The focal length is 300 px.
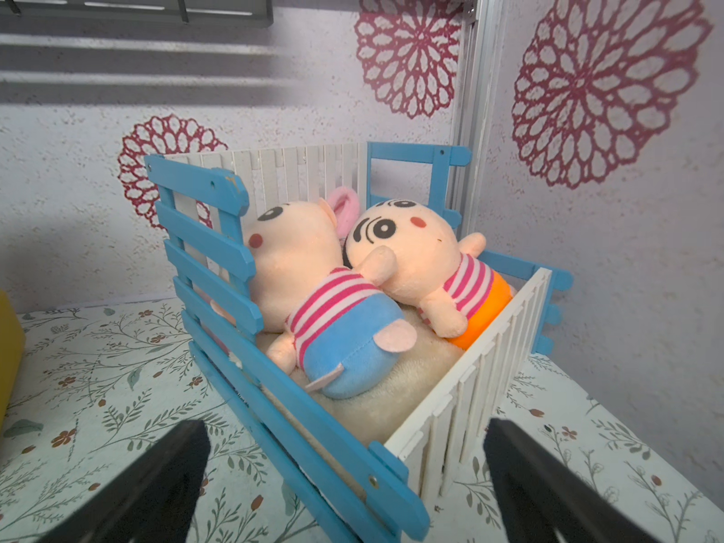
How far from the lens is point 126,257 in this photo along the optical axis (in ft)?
1.55

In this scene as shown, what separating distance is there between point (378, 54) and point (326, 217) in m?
0.33

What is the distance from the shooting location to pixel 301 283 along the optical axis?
23.0 cm

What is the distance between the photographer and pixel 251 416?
10.04 inches

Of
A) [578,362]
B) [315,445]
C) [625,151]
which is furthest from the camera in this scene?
[578,362]

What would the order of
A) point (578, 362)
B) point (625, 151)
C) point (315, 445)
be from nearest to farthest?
point (315, 445) < point (625, 151) < point (578, 362)

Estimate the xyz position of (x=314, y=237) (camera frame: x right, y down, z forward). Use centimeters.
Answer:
(-3.9, -2.6, 24.2)

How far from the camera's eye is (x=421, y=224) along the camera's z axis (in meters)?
0.28

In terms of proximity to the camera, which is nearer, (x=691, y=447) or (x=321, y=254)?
(x=321, y=254)

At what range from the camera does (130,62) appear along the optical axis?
0.39m

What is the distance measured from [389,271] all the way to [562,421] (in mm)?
209

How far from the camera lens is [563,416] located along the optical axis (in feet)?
0.96

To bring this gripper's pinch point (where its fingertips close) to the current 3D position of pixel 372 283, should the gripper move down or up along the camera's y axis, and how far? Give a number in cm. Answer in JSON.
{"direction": "up", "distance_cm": 4.0}

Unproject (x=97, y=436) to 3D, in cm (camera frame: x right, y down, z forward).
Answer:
(-23.5, 13.6, 25.8)

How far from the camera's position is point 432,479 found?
19.3cm

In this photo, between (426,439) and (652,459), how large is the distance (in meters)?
0.23

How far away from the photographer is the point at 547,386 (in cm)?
32.8

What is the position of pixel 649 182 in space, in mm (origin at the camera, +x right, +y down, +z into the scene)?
(256, -75, 285)

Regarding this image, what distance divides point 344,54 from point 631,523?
1.738ft

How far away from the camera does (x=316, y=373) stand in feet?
0.71

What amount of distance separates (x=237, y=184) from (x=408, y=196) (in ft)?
1.40

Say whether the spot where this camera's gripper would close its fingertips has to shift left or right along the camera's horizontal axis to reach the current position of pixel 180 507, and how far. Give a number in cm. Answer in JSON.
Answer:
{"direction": "left", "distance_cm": 4.8}

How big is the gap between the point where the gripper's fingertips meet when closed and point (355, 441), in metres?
0.06

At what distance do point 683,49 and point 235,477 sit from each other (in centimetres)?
47.8

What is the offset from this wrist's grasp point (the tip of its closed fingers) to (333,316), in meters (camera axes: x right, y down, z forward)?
(-0.016, -0.019, 0.122)

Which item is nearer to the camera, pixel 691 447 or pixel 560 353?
pixel 691 447

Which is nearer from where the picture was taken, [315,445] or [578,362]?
[315,445]
